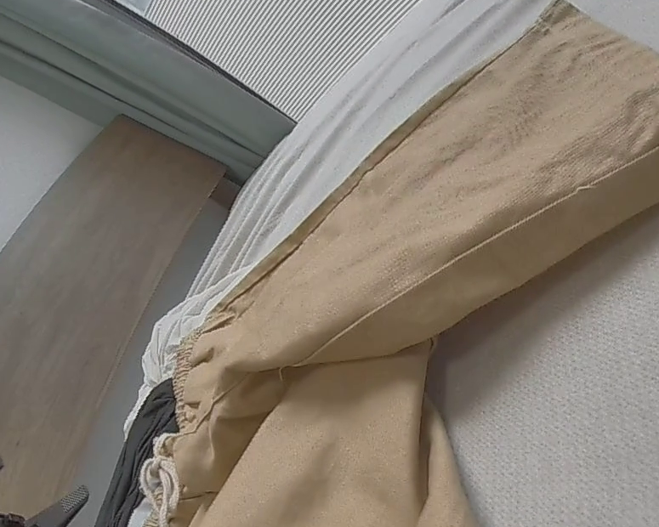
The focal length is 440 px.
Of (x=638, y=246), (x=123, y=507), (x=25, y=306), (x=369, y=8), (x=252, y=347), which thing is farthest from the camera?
(x=369, y=8)

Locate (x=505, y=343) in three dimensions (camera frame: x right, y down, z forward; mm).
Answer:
(60, 26, 143)

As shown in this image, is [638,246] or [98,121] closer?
[638,246]

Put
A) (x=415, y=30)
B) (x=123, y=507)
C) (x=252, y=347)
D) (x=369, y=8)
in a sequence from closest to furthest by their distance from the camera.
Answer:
(x=252, y=347) → (x=123, y=507) → (x=415, y=30) → (x=369, y=8)

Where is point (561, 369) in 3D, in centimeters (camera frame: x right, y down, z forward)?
(6.8, 2.8, 11.5)

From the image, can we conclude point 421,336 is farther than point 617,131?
Yes

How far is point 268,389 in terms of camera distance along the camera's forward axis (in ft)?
0.654

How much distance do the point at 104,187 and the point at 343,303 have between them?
1.279 m

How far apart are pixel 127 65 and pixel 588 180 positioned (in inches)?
55.53

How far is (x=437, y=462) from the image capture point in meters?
0.128

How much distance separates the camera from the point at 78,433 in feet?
2.857

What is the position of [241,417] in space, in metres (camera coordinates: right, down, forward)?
(-0.045, 0.072, 0.207)

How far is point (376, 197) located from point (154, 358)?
1.405 feet

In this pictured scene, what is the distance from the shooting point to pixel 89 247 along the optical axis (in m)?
1.126

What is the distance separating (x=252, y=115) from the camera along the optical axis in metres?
1.357

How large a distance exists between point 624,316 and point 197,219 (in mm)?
1416

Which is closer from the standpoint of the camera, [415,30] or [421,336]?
[421,336]

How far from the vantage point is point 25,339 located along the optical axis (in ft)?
3.043

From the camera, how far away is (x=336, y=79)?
4.322 feet

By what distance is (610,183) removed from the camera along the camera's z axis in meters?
0.115

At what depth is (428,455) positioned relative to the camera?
133 millimetres

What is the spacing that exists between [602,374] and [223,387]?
0.167 metres

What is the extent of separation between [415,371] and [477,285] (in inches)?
1.57
